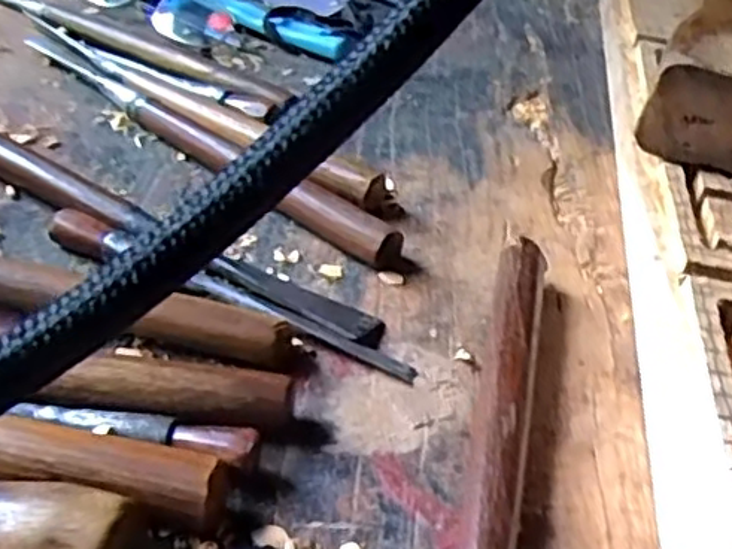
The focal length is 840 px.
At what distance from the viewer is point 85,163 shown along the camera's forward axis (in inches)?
15.06

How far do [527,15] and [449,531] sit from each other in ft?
1.538

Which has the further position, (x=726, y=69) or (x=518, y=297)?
(x=726, y=69)

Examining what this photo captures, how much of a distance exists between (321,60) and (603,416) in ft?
0.997

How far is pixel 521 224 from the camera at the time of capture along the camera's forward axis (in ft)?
1.238

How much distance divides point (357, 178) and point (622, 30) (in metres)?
0.269

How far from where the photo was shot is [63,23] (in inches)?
18.99

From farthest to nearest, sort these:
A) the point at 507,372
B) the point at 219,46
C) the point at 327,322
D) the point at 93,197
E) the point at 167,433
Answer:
the point at 219,46
the point at 93,197
the point at 327,322
the point at 507,372
the point at 167,433

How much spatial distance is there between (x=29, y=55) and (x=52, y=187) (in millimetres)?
154

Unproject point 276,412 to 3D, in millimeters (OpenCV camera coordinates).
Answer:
(-27, 42, 254)

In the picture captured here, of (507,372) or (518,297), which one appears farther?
(518,297)

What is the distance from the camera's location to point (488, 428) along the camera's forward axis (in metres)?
0.252

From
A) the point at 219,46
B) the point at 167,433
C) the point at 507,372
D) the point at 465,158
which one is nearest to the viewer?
the point at 167,433

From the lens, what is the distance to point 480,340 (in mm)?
308

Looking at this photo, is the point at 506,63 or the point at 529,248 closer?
the point at 529,248

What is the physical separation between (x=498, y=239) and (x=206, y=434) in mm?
173

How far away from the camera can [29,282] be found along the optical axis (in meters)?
0.291

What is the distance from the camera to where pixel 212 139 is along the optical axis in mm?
385

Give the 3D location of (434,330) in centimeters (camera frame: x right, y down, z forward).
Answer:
(2.6, 2.1, 31.2)

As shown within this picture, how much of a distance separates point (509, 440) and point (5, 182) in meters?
0.238

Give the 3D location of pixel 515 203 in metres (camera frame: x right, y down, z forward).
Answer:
(0.070, -0.033, 0.392)

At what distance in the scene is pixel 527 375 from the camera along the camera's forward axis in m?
0.275

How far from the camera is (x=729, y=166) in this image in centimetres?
36.6
